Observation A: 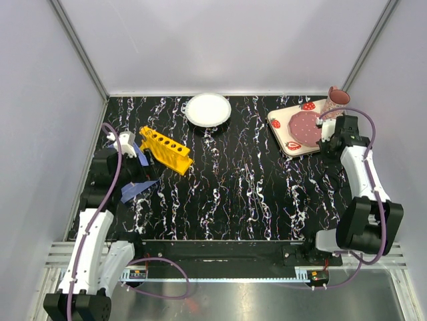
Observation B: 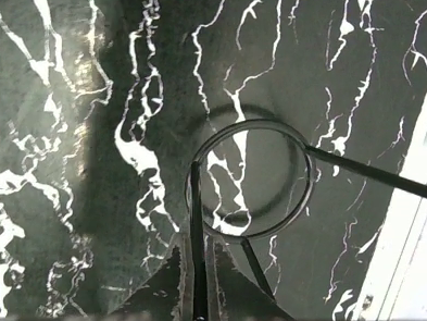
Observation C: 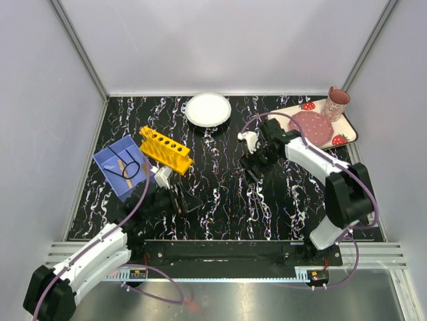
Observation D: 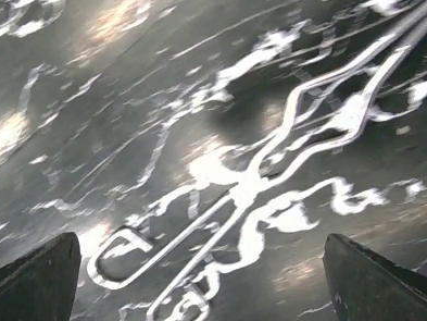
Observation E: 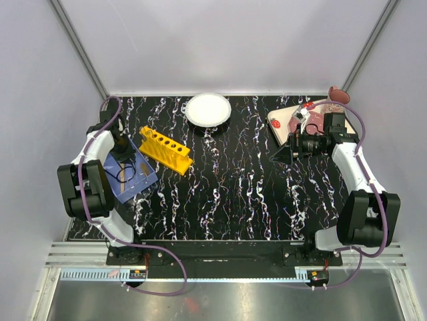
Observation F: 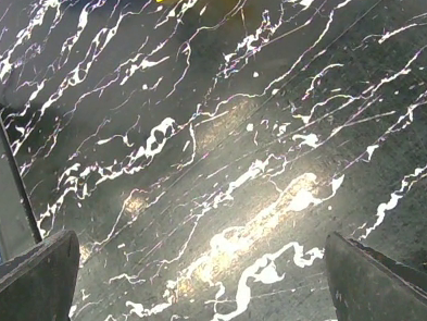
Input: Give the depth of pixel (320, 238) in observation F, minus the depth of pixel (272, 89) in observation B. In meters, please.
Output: 0.056 m
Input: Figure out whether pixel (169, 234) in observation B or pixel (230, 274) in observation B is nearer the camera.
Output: Pixel (230, 274) in observation B
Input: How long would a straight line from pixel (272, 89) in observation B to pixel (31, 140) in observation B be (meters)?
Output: 0.142 m
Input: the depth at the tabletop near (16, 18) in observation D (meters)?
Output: 0.231 m
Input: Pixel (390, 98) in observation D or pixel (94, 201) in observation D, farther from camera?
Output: Pixel (94, 201) in observation D
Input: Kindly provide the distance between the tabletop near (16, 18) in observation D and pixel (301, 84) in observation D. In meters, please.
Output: 0.155 m
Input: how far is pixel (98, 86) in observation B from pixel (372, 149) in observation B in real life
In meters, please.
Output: 0.179 m
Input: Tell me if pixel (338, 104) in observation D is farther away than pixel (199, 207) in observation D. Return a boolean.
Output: False
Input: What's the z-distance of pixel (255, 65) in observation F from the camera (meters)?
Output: 0.383 m
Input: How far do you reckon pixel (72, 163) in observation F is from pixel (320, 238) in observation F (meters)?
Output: 0.290 m
